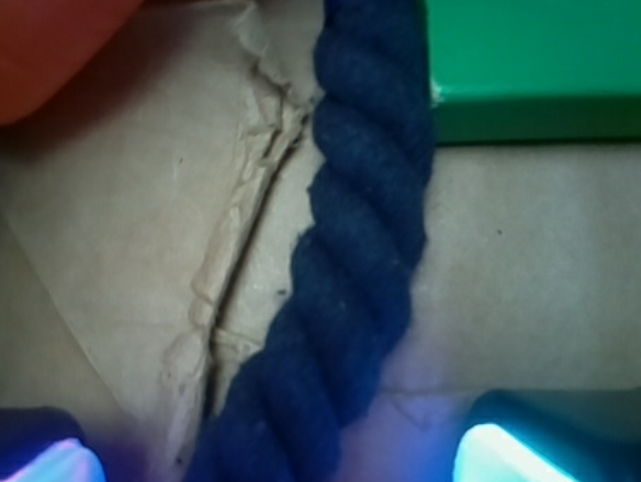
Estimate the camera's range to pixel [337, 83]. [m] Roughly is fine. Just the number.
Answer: 0.07
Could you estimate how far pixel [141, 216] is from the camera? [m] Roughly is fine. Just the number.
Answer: 0.08
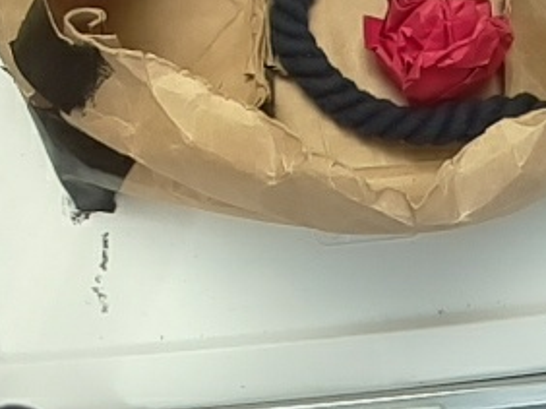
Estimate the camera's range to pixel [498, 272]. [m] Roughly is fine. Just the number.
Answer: 0.27
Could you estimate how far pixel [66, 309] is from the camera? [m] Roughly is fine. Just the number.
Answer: 0.29
